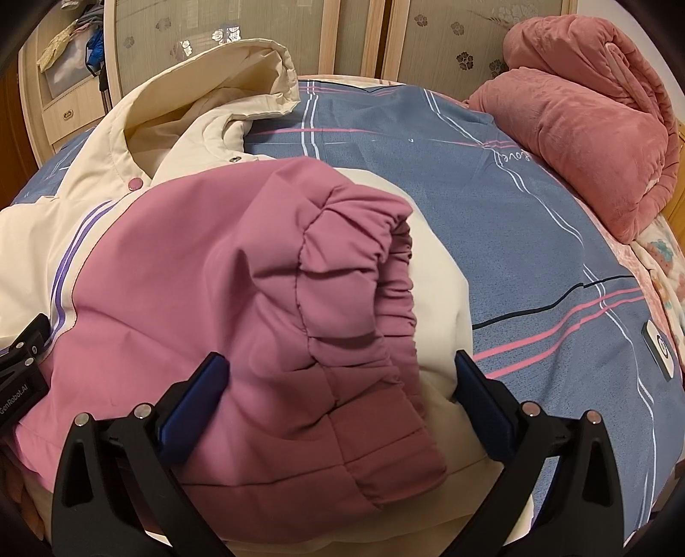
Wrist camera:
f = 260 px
Between the surface at (540, 345) and the surface at (341, 349), the one that lies farther from the camera is the surface at (540, 345).
The depth of the surface at (240, 287) is 0.10 meters.
The surface at (419, 154) appears at a camera distance of 0.30 meters.
Straight-line distance, the surface at (208, 441) to the surface at (189, 342): 0.05 meters.
Between the surface at (535, 119) and the surface at (540, 345), the distance is 0.58 meters.
